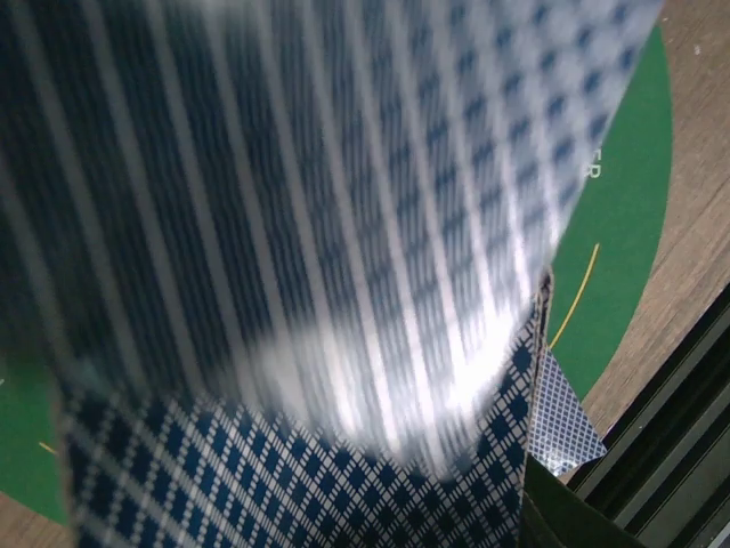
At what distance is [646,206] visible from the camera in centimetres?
25.9

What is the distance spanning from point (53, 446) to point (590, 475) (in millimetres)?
328

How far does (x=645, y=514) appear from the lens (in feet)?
0.897

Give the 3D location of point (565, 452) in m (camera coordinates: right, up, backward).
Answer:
(0.115, -0.103, -0.262)

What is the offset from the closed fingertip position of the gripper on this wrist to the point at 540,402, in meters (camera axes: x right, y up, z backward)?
(0.099, -0.038, -0.164)

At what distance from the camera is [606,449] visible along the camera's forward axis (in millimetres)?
285

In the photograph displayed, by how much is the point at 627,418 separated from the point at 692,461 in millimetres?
43

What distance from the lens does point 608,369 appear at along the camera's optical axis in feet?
0.876

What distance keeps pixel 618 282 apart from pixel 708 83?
126mm

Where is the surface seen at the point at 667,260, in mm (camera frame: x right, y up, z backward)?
(178, 10, -264)

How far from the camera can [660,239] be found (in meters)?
0.263

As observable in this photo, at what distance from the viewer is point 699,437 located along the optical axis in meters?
0.272

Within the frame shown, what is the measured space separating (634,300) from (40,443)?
35.7cm

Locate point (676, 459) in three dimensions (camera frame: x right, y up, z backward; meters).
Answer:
(0.189, -0.112, -0.272)

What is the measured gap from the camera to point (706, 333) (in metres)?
0.279

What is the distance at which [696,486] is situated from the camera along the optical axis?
273 millimetres

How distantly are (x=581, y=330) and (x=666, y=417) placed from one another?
0.292ft

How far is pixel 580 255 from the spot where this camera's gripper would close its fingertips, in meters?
0.210

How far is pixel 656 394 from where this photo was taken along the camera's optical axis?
28.3cm

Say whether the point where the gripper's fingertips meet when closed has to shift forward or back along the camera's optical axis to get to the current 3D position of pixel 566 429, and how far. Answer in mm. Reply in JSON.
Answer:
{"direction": "forward", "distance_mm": 165}

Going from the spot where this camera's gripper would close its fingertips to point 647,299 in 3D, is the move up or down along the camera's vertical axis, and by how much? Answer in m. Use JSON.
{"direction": "up", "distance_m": 0.022}

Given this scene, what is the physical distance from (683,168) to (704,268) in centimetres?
6.1
